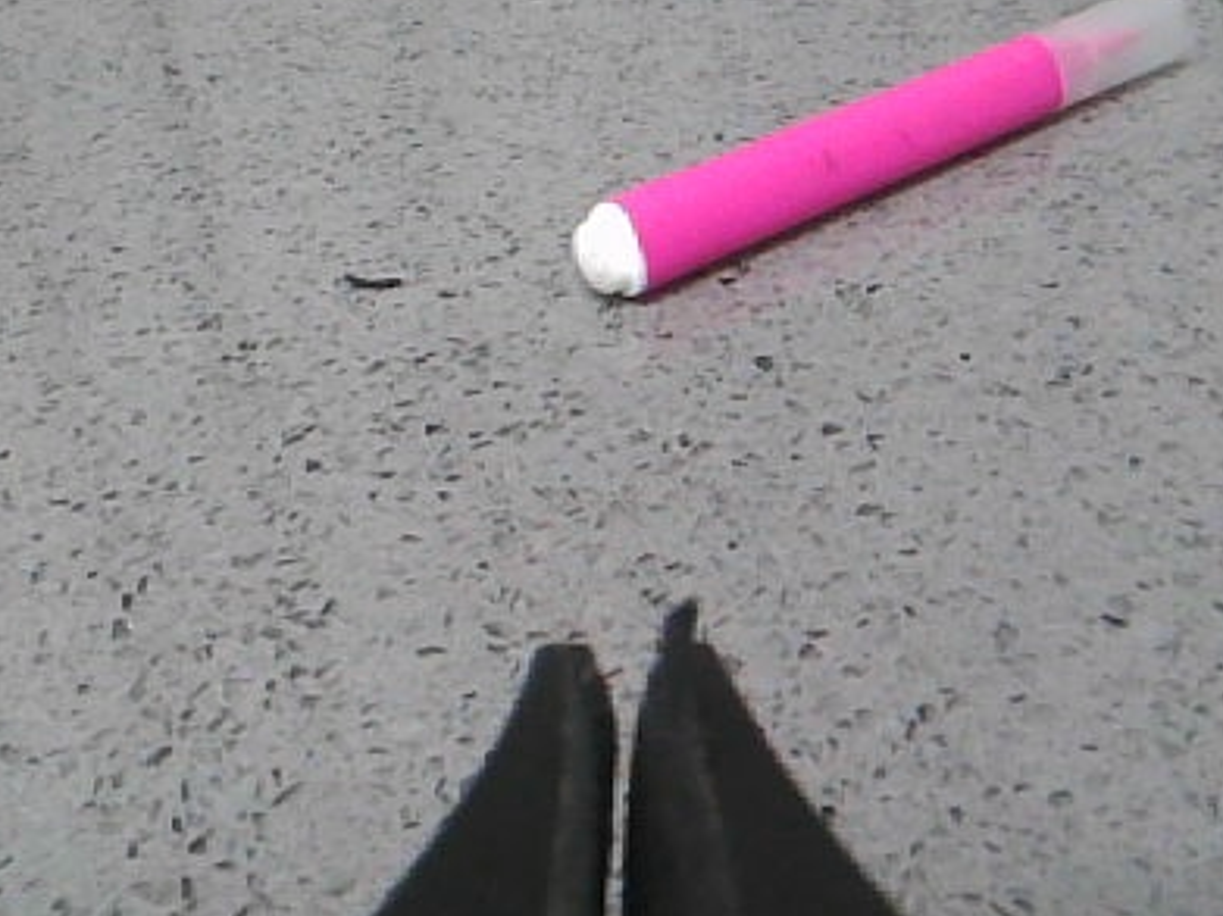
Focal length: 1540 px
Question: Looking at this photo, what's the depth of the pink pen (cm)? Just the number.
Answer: 23

